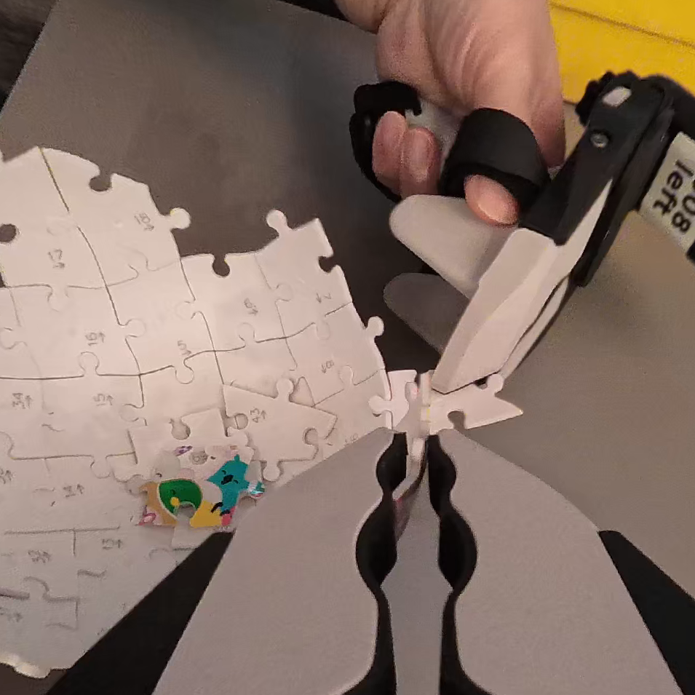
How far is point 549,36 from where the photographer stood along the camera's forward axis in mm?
234

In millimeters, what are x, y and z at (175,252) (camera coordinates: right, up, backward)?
(-49, 25, -194)

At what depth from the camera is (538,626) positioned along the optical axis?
70 mm

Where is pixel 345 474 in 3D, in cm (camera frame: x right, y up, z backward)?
(0.0, -2.5, -10.9)

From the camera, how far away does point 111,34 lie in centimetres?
33.6

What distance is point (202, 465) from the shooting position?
0.18m

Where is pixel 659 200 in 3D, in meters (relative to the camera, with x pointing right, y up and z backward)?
(0.136, 0.060, -0.255)

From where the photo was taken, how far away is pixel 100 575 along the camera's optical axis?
0.498 ft

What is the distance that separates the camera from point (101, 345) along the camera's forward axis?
184mm

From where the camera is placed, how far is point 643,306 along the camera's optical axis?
0.30 m

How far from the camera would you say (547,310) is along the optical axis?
0.738 ft

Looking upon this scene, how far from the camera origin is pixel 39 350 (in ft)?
0.58
